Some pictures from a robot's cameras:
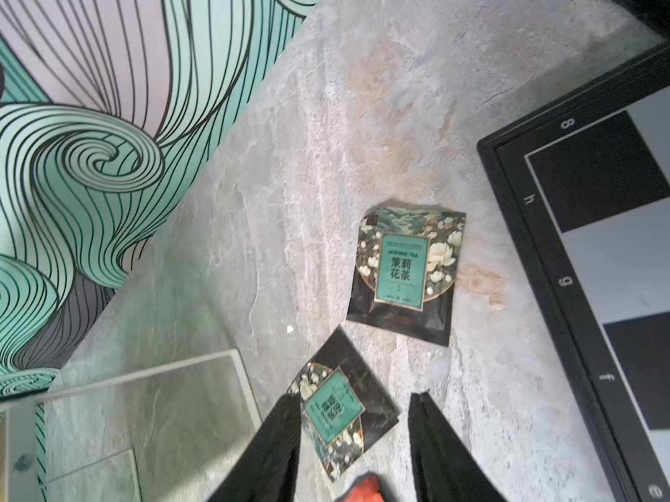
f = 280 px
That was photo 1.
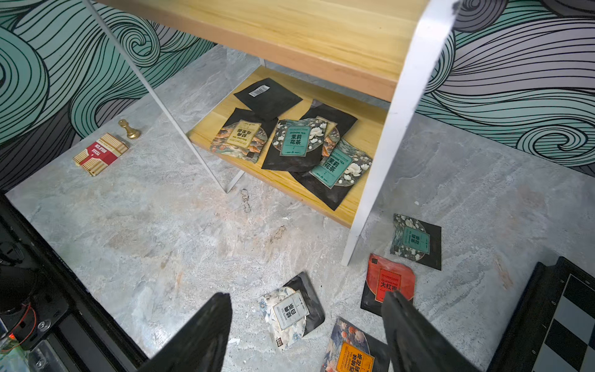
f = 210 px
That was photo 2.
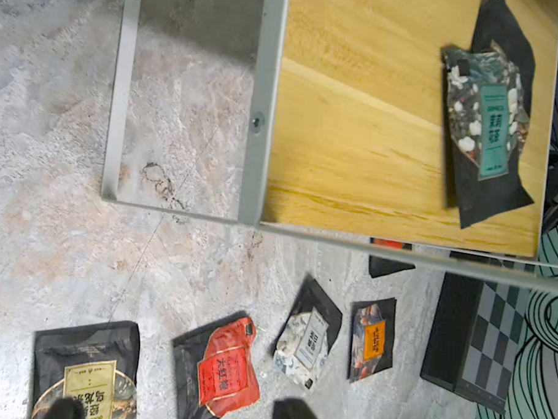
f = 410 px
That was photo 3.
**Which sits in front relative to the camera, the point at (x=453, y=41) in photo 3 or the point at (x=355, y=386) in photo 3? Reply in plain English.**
Pretty sure it's the point at (x=453, y=41) in photo 3.

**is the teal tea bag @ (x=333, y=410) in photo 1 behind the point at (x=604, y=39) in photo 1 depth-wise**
yes

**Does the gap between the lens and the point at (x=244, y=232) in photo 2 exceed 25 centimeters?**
yes

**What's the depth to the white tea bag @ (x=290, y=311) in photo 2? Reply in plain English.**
About 34.2 centimeters from the camera.

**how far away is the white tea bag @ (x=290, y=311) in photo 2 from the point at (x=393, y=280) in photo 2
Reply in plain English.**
approx 18.0 centimeters

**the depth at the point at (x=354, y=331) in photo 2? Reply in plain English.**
About 32.6 centimeters.

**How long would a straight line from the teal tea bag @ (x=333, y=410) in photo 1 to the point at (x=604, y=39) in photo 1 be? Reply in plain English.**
That's roughly 28.6 centimeters.

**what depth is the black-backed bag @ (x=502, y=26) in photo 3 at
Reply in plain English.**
Maybe 28.4 centimeters.

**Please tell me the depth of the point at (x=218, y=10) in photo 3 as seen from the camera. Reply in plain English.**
Roughly 32.9 centimeters from the viewpoint.

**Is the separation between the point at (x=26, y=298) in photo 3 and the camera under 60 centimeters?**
yes

